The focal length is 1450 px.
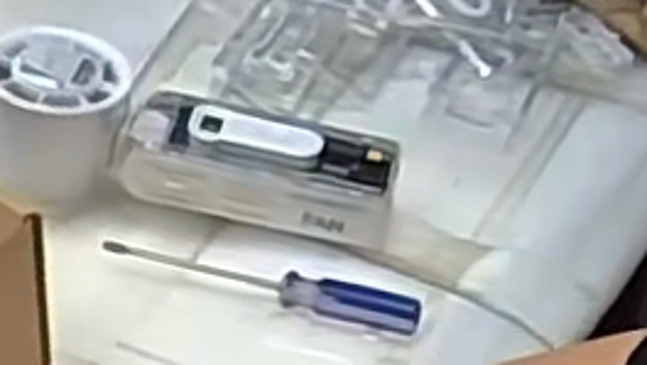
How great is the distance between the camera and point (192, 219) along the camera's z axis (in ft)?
1.893

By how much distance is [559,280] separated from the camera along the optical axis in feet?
1.882

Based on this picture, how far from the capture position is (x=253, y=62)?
68.0 centimetres

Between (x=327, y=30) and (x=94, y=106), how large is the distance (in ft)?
0.540

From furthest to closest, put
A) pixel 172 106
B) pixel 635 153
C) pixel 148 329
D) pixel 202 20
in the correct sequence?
pixel 202 20 → pixel 635 153 → pixel 172 106 → pixel 148 329

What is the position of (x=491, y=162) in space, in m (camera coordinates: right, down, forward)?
(0.073, -0.009, 0.633)

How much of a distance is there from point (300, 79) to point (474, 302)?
0.546 feet

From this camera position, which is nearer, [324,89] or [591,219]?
[591,219]

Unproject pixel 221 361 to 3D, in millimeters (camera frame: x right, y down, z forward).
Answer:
(-37, 64, 522)

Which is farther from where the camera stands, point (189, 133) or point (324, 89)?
point (324, 89)

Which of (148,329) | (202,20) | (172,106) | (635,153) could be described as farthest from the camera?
(202,20)

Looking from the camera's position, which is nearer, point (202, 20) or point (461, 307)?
point (461, 307)

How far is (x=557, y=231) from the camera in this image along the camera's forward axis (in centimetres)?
59.5

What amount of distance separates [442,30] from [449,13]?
0.080 ft

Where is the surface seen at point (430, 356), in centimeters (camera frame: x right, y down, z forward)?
(3.9, 6.4, 53.1)

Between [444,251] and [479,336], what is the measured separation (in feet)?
0.170

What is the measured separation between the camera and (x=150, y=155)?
563 millimetres

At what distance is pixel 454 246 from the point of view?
1.921ft

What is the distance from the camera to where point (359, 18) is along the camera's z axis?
69.8 centimetres

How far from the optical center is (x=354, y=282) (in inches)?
21.50

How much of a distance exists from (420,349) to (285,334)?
0.164ft

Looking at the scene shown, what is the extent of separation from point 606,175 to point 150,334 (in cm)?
21.9

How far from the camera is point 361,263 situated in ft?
1.856
